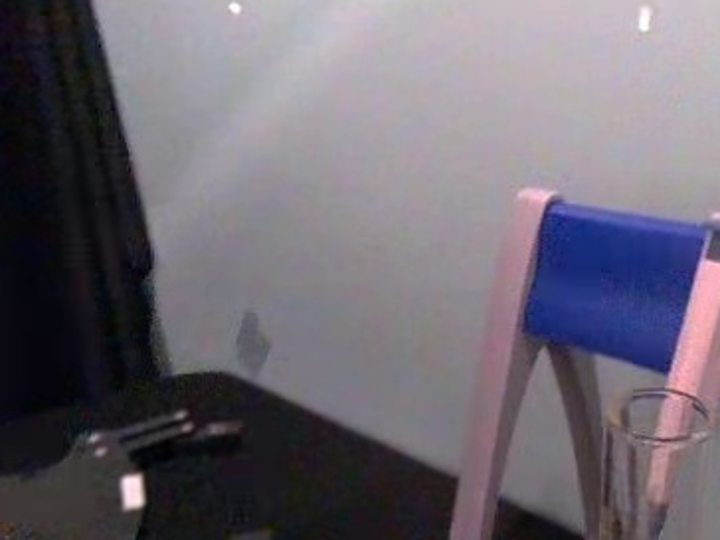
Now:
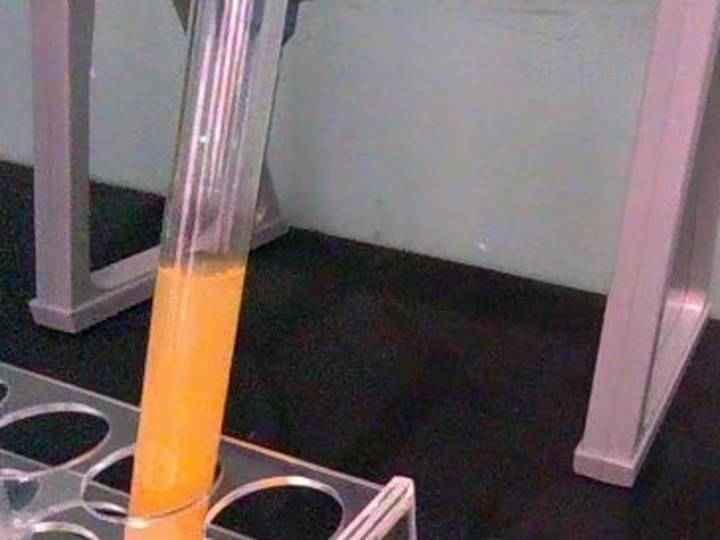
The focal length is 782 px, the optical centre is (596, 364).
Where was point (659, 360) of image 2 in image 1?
out of view
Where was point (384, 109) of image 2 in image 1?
out of view
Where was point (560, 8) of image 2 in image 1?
out of view
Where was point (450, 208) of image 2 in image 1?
out of view
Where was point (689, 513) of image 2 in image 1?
out of view
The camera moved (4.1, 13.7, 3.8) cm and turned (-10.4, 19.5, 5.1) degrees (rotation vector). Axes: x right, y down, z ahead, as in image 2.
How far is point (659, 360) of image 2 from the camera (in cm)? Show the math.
Match in image 1: out of view, so can't triangulate
Estimated depth ≈ 37.2 cm
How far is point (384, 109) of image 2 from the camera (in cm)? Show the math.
Match in image 1: out of view, so can't triangulate
Estimated depth ≈ 46.9 cm
